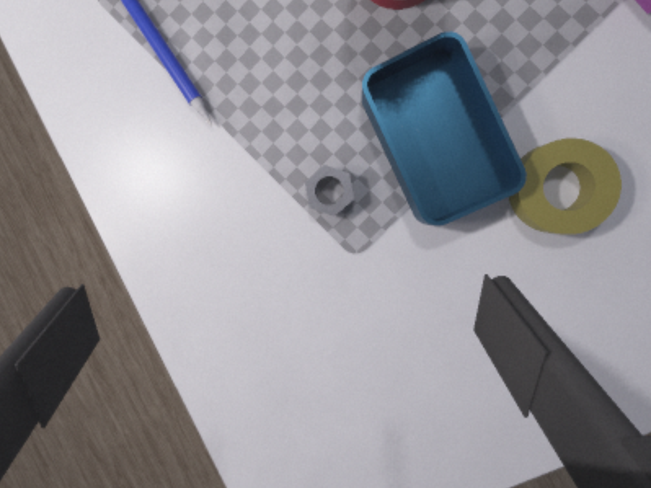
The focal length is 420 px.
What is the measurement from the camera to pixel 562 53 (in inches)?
11.81

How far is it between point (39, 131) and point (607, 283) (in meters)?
1.526

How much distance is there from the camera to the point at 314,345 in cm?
32.5

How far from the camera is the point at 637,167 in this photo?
30.3 centimetres

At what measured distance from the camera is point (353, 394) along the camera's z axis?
0.325 metres

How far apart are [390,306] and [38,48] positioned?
0.347 meters

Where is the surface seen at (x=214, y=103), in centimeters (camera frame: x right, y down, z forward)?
(-8.6, -10.8, 31.6)

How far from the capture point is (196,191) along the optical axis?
32.2 centimetres

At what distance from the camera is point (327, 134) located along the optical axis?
0.312 meters

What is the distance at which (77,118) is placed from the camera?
324 millimetres

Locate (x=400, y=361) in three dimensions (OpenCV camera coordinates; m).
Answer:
(0.055, 0.088, 0.322)

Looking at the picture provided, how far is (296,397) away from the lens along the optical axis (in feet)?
1.077
